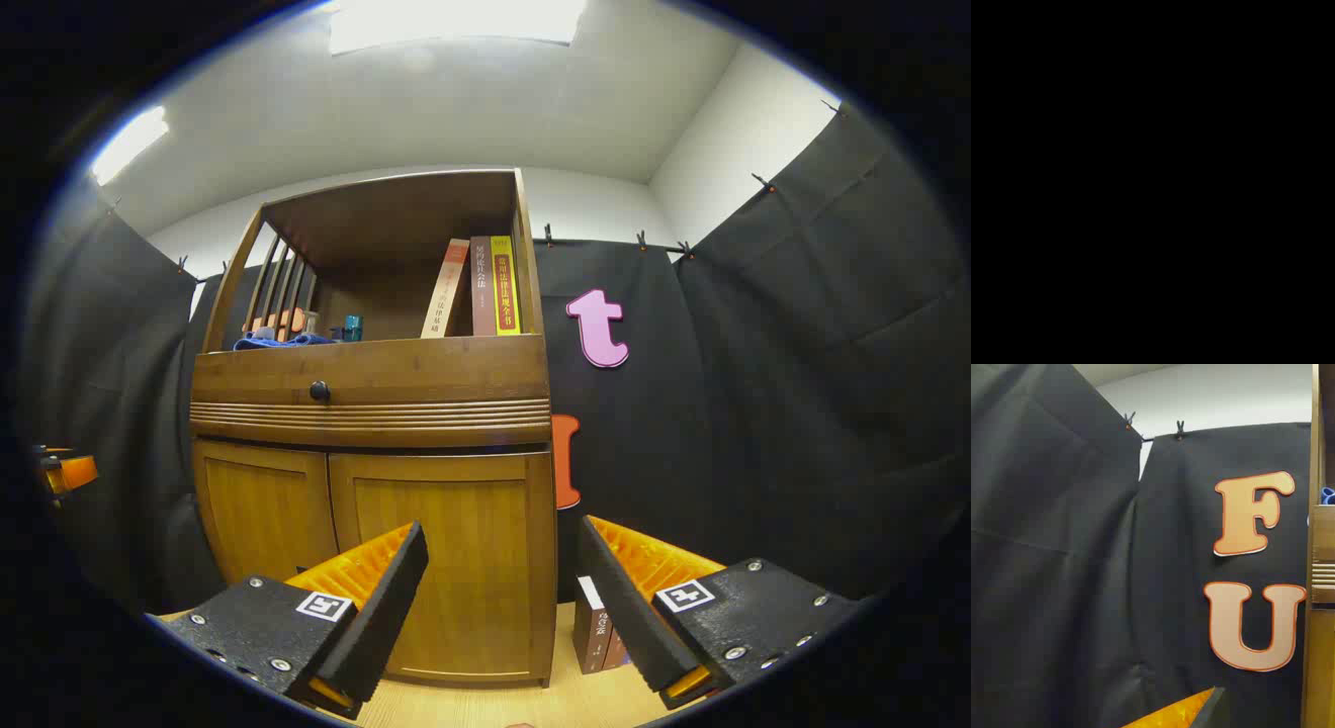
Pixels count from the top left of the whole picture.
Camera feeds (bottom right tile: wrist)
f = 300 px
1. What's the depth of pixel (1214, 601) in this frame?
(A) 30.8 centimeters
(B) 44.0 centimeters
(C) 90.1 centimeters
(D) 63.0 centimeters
(C)
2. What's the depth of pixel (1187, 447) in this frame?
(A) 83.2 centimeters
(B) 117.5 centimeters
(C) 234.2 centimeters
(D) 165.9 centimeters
(B)
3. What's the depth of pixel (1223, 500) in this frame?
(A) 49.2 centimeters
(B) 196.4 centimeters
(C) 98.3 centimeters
(C)
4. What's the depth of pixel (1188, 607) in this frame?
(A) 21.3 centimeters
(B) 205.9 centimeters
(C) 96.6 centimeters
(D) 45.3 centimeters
(C)
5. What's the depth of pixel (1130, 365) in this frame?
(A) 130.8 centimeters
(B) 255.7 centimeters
(B)
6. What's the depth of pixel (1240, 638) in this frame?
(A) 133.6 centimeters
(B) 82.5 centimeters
(B)
